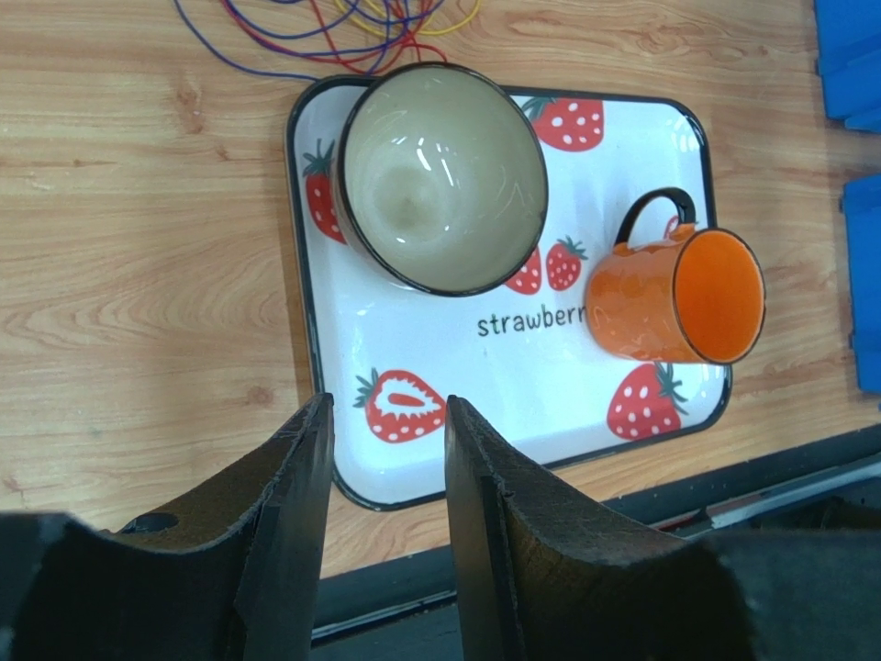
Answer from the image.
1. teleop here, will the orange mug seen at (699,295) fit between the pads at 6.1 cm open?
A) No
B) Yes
A
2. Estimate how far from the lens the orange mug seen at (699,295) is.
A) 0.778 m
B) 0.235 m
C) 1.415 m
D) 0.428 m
D
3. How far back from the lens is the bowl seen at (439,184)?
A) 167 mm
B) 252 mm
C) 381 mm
C
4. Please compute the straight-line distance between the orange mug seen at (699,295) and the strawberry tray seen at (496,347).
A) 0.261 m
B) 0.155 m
B
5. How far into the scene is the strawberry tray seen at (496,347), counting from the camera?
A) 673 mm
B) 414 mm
B
